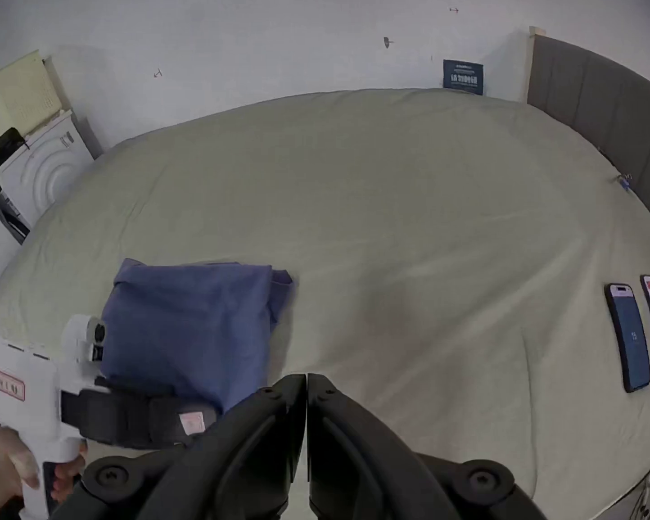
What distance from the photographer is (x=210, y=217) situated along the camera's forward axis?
0.371 m

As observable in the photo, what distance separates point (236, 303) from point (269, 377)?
0.079 m

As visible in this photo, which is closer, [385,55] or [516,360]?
[516,360]

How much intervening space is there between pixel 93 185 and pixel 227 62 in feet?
2.308

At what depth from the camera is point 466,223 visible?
30.6 centimetres

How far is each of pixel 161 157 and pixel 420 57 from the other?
0.976 metres

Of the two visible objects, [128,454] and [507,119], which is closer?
[128,454]

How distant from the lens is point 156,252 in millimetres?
337

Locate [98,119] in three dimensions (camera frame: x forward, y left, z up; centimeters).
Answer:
(89.9, 124.6, 80.9)

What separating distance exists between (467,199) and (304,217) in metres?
0.238

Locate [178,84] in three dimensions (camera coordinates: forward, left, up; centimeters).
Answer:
(83.4, 62.8, 78.6)

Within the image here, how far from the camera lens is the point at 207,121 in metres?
0.824

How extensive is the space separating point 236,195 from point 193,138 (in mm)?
461

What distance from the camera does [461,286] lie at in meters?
0.252

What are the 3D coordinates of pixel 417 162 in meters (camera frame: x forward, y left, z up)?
(0.406, -0.162, 0.168)

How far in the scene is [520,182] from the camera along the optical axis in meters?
0.346

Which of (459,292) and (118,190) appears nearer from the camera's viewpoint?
(459,292)

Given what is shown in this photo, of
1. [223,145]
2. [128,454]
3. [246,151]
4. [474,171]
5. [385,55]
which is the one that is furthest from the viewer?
[385,55]

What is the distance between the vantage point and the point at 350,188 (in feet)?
1.233

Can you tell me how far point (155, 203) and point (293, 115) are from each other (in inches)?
17.68

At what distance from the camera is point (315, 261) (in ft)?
0.966

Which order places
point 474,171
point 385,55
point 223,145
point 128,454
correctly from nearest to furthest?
point 128,454
point 474,171
point 223,145
point 385,55

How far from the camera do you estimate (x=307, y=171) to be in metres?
0.421
